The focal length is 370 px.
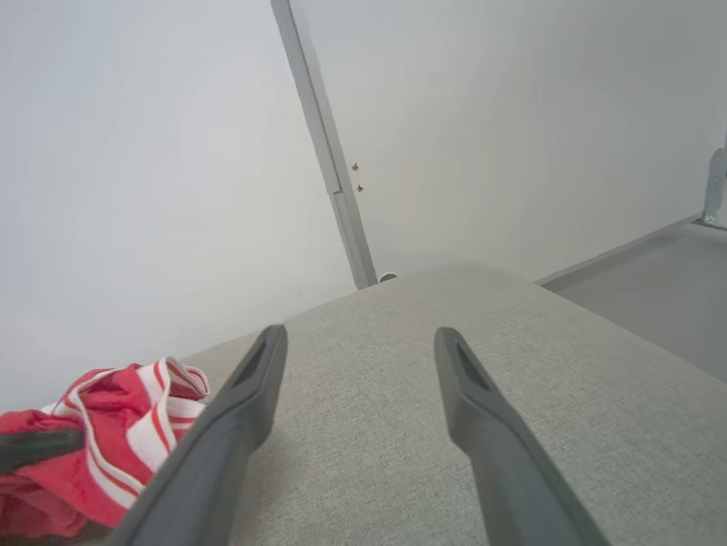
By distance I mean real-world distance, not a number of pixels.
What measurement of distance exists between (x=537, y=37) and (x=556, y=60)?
0.196 ft

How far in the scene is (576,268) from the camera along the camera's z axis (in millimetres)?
879

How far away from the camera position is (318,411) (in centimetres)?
29.4

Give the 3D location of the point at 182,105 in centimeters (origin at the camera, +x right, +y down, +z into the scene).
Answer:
(-24.2, -22.4, 48.8)

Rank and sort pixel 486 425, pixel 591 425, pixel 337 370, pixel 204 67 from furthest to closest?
pixel 204 67 → pixel 337 370 → pixel 591 425 → pixel 486 425

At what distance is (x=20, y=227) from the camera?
46.5cm

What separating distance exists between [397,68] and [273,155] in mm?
245

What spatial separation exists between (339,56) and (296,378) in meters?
0.475

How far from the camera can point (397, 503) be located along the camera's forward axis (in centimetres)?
21.7

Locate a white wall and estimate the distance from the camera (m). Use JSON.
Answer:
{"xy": [99, 152], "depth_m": 0.470}

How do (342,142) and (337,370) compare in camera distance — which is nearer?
(337,370)

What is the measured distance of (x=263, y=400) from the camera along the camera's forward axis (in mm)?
85

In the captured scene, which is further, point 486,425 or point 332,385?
point 332,385

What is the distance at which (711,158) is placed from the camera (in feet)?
3.029

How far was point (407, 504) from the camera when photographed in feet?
0.706

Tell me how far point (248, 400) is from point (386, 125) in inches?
23.63

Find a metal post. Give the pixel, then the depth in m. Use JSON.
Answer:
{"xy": [326, 152], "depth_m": 0.589}

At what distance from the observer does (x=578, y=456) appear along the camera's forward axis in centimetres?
22.1

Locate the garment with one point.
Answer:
[121, 432]

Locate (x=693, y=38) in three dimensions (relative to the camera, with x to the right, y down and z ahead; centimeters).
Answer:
(71.1, -50.5, 77.9)
